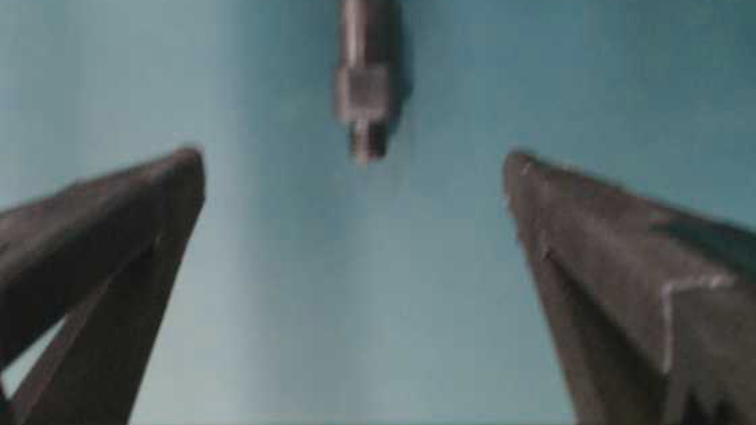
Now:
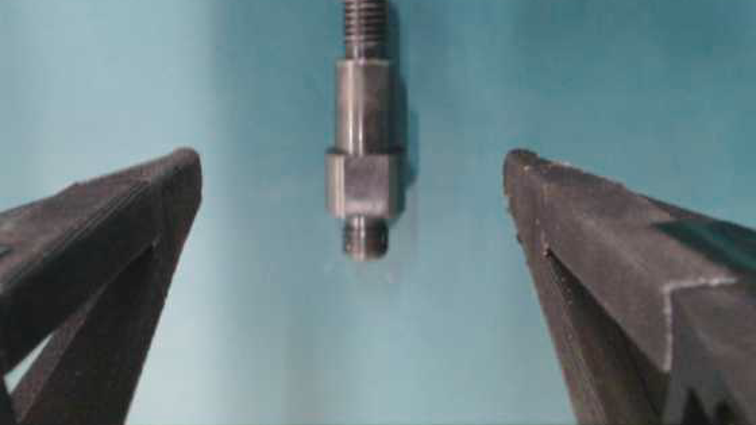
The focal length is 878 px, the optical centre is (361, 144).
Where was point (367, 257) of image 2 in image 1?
[369, 157]
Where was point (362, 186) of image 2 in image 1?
[364, 94]
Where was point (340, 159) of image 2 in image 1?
[344, 73]
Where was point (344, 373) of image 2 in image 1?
[352, 265]
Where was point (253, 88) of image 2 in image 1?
[267, 11]
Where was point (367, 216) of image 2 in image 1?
[369, 119]
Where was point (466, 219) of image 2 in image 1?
[456, 125]
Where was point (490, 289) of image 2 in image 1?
[479, 188]
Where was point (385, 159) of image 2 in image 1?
[383, 68]
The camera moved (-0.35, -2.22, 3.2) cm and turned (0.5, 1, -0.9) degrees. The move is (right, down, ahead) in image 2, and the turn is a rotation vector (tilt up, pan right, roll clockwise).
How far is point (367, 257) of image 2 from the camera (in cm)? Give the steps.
Same point in image 1: (369, 157)
Lens distortion: small
Without the rotation = (369, 157) rotated by (-0.5, -1, 0.9) degrees = (353, 165)
Disparity in y = 165 - 257 = -92 px
Pixels from centre = 165 - 144 = 21 px
Depth = (focal length × move down - pixels from centre × move ahead) / disparity = (878 × (-2.22) - 21 × 3.2) / (-92) = (-1949.16 - 67.2) / (-92) = -2016.36 / (-92) = 21.9 cm
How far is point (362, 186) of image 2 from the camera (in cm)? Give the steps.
Same point in image 1: (364, 94)
Lens distortion: small
Without the rotation = (364, 94) rotated by (-0.5, -1, 0.9) degrees = (349, 102)
Disparity in y = 102 - 186 = -84 px
Pixels from centre = 102 - 144 = -42 px
Depth = (focal length × move down - pixels from centre × move ahead) / disparity = (878 × (-2.22) - (-42) × 3.2) / (-84) = (-1949.16 - (-134.4)) / (-84) = -1814.76 / (-84) = 21.6 cm
